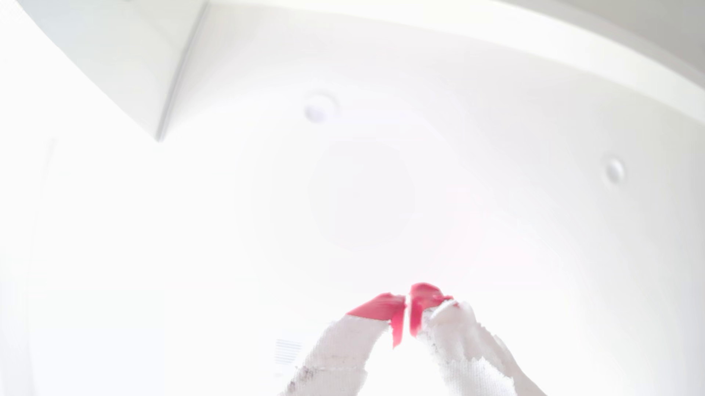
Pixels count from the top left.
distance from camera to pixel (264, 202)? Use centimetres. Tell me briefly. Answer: The camera is separated from pixel (264, 202) by 53.9cm.
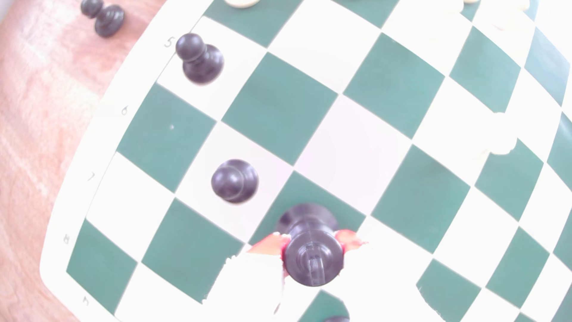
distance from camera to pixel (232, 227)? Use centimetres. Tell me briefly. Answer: The camera is separated from pixel (232, 227) by 15.0cm.
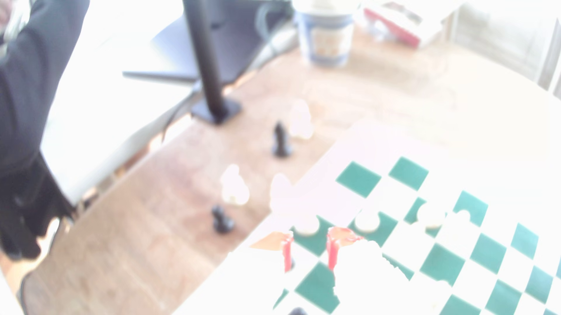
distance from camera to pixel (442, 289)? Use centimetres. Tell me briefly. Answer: The camera is separated from pixel (442, 289) by 25.0cm.
